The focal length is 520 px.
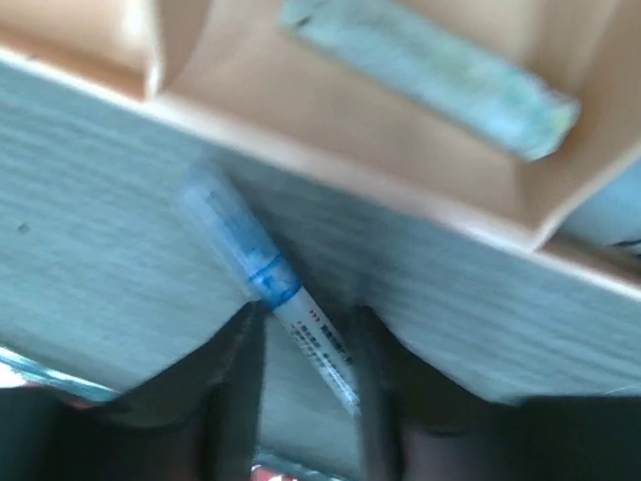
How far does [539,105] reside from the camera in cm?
9.0

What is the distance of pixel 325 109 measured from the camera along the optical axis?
106mm

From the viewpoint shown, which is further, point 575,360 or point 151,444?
point 575,360

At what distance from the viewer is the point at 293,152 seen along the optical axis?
100 mm

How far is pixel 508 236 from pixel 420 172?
2.1cm

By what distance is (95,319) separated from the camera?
15.8 cm

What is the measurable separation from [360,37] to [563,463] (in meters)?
0.08

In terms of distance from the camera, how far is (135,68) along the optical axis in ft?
0.41

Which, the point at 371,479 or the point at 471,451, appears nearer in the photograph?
the point at 471,451

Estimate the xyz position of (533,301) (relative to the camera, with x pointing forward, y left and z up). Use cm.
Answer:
(14.7, -6.0, -1.7)

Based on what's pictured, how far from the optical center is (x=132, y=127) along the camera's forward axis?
143 mm

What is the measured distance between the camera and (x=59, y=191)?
149mm

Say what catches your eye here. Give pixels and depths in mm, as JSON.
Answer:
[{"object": "pen", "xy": [269, 277], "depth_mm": 141}, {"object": "pale stick", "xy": [429, 57], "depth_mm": 89}]

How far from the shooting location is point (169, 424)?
62mm

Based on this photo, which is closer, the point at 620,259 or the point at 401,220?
the point at 620,259

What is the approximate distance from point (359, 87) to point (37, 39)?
77 mm

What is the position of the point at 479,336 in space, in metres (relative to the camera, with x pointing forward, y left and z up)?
(0.150, -0.046, -0.028)

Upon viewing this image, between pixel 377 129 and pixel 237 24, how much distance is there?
0.119 feet
